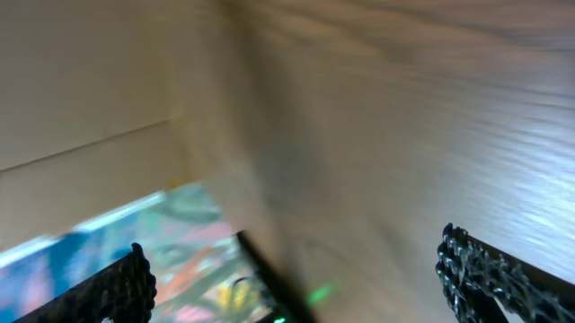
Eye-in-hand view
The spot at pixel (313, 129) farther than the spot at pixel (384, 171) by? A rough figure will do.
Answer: ~5 cm
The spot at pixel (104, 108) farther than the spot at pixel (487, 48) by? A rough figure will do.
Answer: ~58 cm
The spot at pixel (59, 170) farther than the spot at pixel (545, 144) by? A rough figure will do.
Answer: ~59 cm
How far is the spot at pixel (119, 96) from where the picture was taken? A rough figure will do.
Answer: ~70 cm
